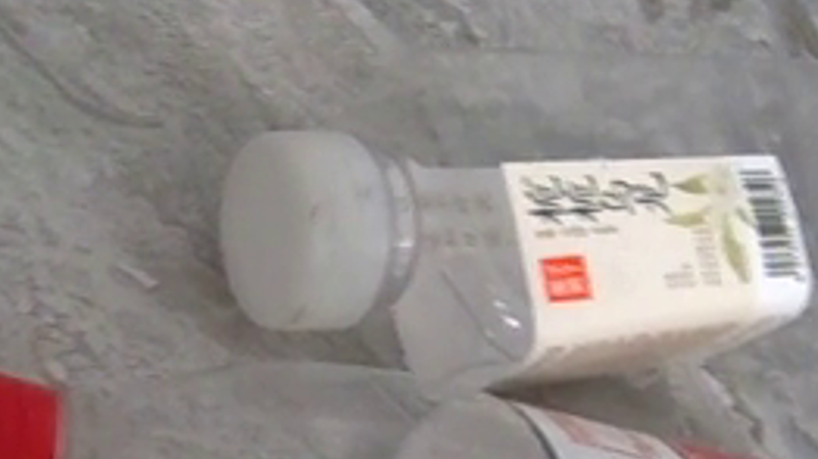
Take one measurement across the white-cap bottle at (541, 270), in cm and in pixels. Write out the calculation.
Physical size ≈ 13.3 cm
Opposite edges: (224, 252), (810, 286)
Apparent size = √((810 − 224)² + (286 − 252)²) = 587 px
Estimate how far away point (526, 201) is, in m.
0.24
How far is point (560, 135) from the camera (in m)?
0.33
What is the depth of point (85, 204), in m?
0.26
